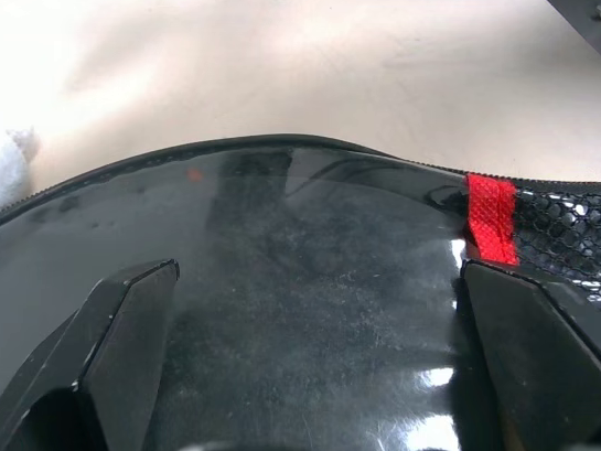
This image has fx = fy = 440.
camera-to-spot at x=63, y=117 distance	19.4 cm.
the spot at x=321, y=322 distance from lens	10.3 cm.
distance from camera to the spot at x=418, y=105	18.6 cm.
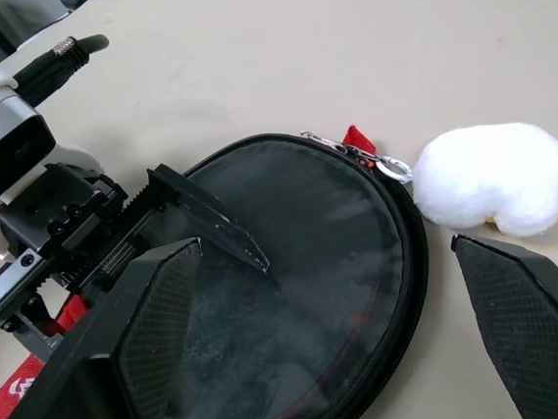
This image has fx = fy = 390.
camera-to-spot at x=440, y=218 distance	18.5 cm.
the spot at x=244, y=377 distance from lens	16.3 cm.
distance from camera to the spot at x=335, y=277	17.5 cm.
